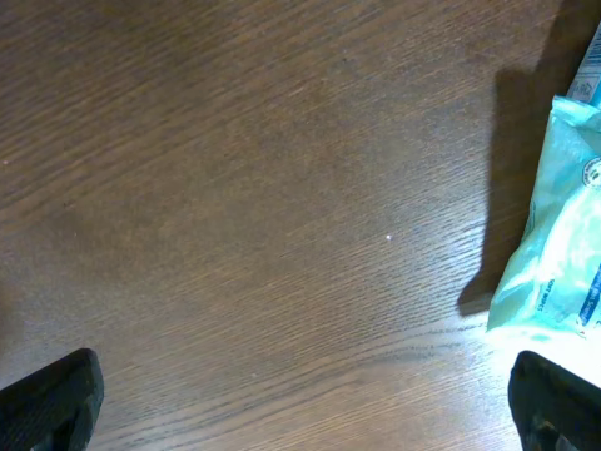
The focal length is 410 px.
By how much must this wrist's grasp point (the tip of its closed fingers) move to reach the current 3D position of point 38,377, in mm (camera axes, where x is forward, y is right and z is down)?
(-18, -50, -5)

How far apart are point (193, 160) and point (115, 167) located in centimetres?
4.0

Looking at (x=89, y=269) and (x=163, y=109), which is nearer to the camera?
(x=163, y=109)

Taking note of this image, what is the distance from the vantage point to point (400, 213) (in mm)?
213

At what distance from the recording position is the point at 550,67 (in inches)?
7.48

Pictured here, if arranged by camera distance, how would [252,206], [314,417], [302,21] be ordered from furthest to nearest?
[314,417], [252,206], [302,21]

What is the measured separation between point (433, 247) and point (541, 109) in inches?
3.35

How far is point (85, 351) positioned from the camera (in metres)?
0.091

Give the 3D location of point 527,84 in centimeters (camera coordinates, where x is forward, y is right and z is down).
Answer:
(19.2, 10.9, -6.7)

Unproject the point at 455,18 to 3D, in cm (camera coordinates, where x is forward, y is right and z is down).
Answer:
(18.3, 7.0, -9.4)

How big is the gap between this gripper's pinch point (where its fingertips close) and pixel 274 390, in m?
0.168

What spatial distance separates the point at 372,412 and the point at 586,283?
0.470 feet

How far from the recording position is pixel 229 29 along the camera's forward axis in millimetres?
184

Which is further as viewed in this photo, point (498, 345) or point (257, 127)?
point (498, 345)

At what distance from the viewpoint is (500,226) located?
215mm

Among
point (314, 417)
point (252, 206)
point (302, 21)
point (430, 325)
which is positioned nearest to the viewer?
point (302, 21)

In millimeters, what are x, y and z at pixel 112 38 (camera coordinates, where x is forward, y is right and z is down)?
(185, -87, -86)

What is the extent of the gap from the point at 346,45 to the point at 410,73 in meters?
0.033

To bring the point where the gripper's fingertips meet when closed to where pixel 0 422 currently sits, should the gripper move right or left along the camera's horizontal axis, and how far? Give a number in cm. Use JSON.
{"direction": "left", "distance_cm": 4.8}

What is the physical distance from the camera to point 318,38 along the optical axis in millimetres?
186

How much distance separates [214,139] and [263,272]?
0.075 m

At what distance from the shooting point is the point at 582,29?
185 mm

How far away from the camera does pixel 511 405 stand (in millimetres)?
95

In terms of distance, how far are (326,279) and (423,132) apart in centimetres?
9.3

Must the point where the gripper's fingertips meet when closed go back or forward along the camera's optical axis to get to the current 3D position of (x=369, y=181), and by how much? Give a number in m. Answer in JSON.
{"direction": "forward", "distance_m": 0.112}

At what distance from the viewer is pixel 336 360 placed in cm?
24.2

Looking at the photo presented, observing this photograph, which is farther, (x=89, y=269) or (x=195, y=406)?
(x=195, y=406)
